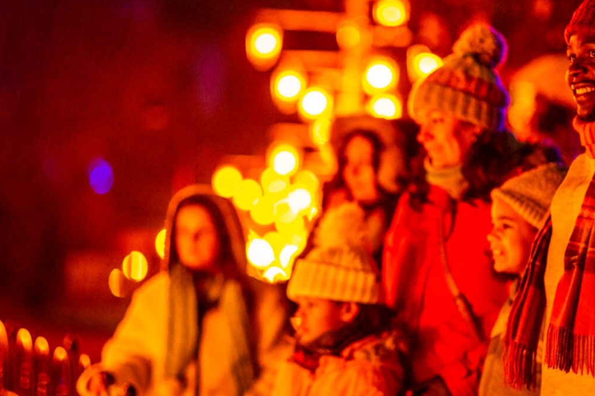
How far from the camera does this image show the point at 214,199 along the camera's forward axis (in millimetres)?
5134

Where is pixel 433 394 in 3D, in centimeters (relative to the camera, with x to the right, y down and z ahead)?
(51, 74, 392)

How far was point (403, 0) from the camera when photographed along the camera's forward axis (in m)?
13.1

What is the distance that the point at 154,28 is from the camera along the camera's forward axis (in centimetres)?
3243

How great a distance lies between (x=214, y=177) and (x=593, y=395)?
19084 millimetres

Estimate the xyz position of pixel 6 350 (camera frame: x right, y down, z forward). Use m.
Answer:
(-1.72, 0.90, 6.32)

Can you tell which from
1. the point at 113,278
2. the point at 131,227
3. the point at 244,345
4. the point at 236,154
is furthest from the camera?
the point at 236,154

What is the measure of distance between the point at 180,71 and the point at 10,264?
49.5 feet

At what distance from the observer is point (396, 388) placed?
3959mm

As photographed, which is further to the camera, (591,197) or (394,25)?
(394,25)

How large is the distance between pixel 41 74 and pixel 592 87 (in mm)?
23096

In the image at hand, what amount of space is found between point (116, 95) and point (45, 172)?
6.16m

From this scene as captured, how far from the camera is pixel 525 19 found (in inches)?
516

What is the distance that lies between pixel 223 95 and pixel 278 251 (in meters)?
25.4

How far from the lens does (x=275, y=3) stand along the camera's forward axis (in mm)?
37378

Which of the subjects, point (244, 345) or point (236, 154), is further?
point (236, 154)

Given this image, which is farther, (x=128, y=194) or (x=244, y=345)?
(x=128, y=194)

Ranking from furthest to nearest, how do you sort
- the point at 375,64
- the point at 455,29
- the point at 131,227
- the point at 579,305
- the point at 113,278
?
the point at 131,227 > the point at 113,278 > the point at 455,29 > the point at 375,64 > the point at 579,305

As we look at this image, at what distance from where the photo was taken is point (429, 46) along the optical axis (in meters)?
15.7

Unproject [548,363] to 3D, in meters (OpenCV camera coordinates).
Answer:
(0.66, 0.44, 2.73)

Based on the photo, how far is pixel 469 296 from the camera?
4039 millimetres

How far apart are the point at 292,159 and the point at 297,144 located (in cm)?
196

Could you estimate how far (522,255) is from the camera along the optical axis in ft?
11.8
